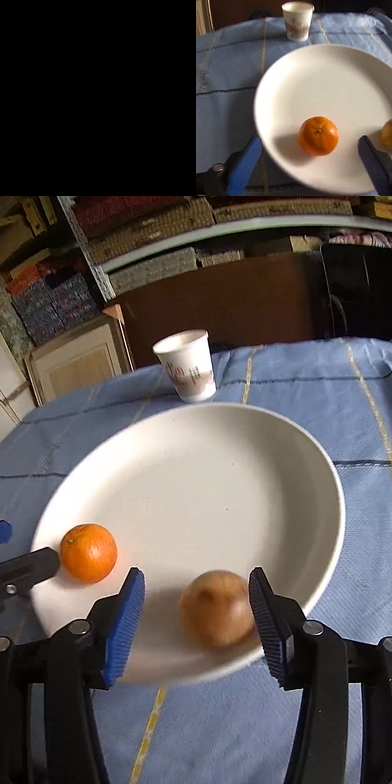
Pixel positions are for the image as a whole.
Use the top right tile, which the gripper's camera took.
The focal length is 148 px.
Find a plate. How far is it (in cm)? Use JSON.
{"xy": [335, 76], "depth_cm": 26.4}
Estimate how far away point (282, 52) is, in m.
0.310
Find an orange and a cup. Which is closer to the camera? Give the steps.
Orange: at (318, 135), depth ≈ 15.5 cm
Cup: at (297, 21), depth ≈ 28.9 cm
Depths: 15.5 < 28.9
Closer: orange
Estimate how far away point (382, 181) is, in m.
0.067
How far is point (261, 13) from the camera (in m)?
0.952
